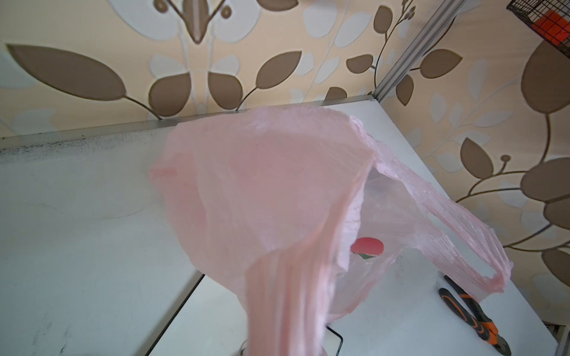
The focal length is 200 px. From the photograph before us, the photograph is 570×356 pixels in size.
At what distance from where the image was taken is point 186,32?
301mm

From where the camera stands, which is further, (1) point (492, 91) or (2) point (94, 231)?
(1) point (492, 91)

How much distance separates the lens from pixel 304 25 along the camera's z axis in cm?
37.7

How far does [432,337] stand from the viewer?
1.159 feet

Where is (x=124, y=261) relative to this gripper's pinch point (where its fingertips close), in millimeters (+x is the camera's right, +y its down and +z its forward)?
(-217, 56, 174)

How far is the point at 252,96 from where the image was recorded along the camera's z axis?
464mm

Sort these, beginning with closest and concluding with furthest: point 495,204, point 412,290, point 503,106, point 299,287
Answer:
point 299,287
point 412,290
point 503,106
point 495,204

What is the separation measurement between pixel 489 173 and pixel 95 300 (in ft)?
2.740

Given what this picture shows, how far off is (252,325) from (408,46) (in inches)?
29.28

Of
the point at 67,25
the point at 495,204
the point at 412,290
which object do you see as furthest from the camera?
the point at 495,204

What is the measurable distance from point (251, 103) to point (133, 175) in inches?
11.05

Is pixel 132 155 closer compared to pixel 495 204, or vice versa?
pixel 132 155

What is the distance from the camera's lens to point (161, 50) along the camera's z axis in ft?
1.002

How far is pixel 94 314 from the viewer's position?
0.778ft

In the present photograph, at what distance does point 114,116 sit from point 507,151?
862mm

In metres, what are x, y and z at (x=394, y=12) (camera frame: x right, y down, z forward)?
(0.250, -0.352, 0.450)

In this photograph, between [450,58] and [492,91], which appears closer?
[492,91]

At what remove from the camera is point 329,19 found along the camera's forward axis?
1.282 ft

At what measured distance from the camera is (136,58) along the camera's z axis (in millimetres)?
299

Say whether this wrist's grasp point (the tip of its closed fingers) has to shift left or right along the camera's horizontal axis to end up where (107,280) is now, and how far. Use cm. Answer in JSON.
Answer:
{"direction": "left", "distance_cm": 22.7}

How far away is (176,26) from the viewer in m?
0.289

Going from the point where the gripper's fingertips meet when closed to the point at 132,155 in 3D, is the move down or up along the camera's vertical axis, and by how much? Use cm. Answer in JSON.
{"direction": "up", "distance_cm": 8.7}

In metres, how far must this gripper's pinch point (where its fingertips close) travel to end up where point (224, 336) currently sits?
0.234

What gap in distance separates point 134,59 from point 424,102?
0.730m

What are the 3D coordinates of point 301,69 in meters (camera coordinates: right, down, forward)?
(0.038, -0.237, 0.462)

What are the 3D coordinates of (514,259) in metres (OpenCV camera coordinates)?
(0.602, 0.200, 0.518)

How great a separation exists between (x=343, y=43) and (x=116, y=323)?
0.608 metres
